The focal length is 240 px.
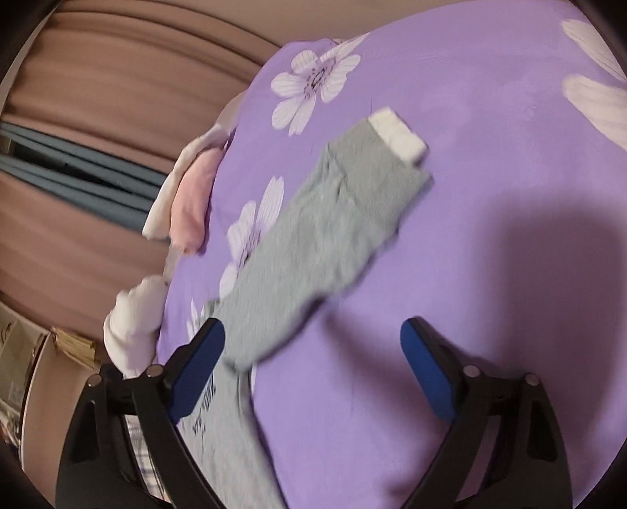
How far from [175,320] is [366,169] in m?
0.584

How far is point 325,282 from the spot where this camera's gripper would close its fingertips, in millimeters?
33

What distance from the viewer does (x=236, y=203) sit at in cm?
38.7

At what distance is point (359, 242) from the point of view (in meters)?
0.143

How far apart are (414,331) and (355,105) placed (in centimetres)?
22.2

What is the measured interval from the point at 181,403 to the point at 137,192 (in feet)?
4.297

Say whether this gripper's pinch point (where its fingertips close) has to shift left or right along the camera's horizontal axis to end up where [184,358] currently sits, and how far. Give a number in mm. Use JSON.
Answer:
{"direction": "left", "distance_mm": 52}

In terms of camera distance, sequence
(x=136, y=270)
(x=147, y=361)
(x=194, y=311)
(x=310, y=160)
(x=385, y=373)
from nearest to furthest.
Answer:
(x=385, y=373) → (x=310, y=160) → (x=194, y=311) → (x=147, y=361) → (x=136, y=270)

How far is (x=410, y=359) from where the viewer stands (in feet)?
0.311

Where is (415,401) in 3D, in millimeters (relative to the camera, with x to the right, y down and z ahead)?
(48, 69, 92)

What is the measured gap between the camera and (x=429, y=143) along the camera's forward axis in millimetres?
127

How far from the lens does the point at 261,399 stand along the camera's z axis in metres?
0.194

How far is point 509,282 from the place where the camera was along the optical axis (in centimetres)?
7.6

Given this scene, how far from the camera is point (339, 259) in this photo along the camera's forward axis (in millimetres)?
151

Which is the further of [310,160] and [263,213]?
[263,213]

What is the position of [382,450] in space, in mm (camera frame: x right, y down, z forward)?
(36, 103, 92)

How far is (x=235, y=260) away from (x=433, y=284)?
0.303 meters

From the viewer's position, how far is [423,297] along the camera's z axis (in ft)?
0.359

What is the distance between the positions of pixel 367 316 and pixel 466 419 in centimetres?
8.9

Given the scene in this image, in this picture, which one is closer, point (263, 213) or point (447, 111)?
point (447, 111)

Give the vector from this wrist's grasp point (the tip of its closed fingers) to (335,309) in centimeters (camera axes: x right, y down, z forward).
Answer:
(1.2, -0.1, 2.9)

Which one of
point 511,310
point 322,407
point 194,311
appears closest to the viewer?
point 511,310

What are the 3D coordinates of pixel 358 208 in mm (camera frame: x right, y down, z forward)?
(27, -30, 146)

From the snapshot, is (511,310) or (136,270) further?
(136,270)

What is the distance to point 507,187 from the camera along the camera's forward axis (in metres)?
0.082

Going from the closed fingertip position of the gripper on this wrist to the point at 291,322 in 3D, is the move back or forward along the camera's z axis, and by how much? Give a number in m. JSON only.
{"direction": "forward", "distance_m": 0.042}

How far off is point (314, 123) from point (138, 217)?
121.1 cm
